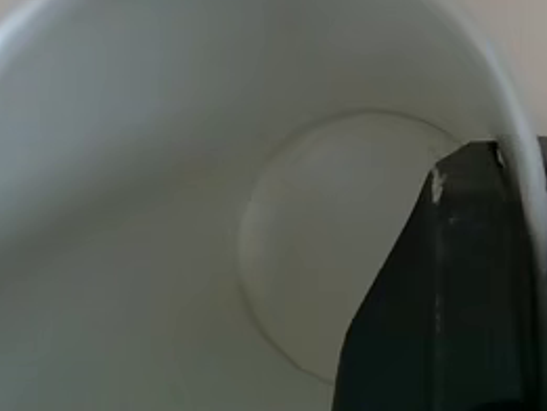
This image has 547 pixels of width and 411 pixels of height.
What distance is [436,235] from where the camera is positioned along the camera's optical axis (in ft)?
0.228

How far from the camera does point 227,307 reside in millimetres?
137

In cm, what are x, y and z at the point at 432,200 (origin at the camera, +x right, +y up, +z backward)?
(1.4, 0.0, -7.3)

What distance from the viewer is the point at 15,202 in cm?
9.4

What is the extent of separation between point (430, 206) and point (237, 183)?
65 mm

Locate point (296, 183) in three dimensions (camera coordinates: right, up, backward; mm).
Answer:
(4, 4, -138)

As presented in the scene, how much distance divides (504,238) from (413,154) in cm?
6.7

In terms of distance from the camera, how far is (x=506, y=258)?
6.6 centimetres

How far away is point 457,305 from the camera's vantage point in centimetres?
6.4

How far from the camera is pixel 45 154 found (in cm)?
9.4

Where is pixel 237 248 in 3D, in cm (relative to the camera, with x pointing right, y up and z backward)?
(-0.5, -0.7, -14.1)

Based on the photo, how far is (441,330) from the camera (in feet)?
0.206

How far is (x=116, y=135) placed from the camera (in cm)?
10.0

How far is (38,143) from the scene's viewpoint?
0.093 meters
